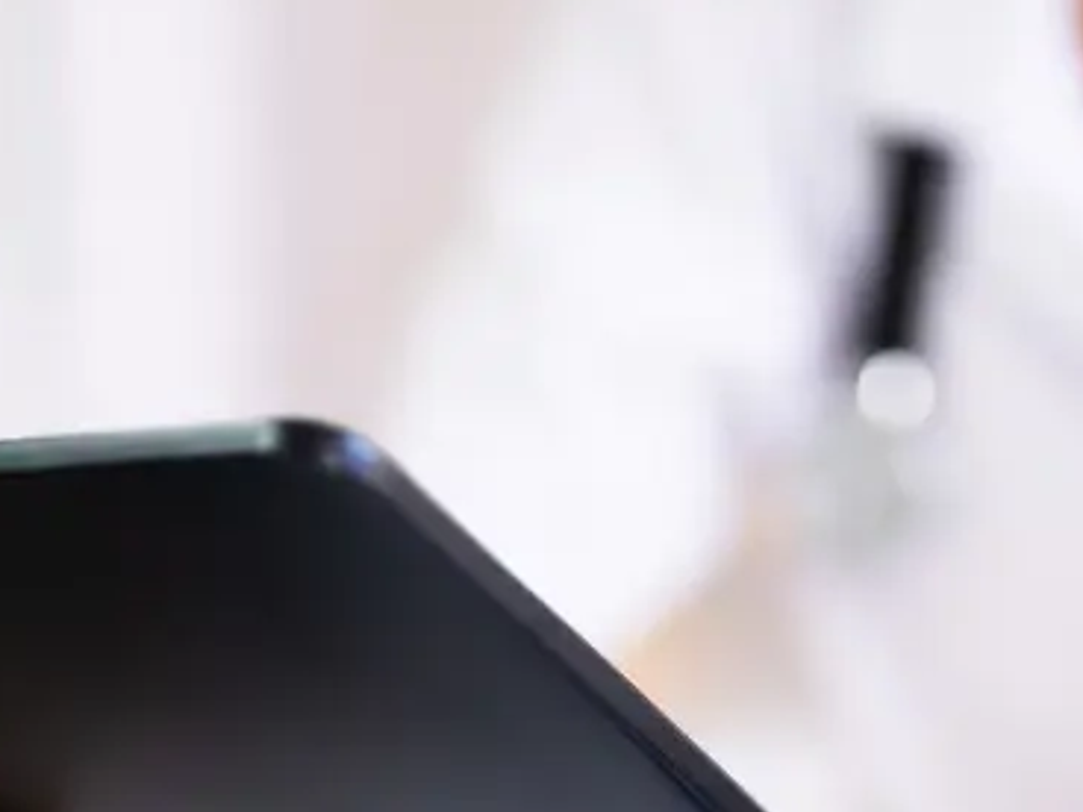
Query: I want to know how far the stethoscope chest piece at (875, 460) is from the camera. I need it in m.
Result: 1.05
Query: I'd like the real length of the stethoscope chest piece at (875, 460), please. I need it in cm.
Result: 6
